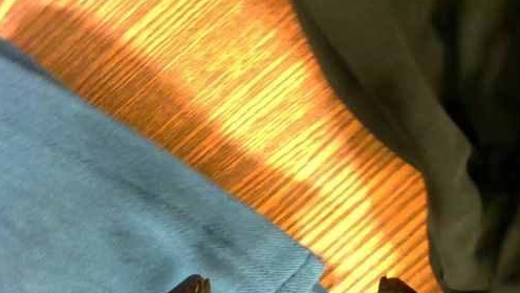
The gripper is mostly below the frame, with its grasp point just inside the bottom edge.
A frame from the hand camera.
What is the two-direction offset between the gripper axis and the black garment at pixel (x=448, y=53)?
0.065 metres to the right, 0.056 metres up

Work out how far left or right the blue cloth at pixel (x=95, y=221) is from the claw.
0.086 metres to the left

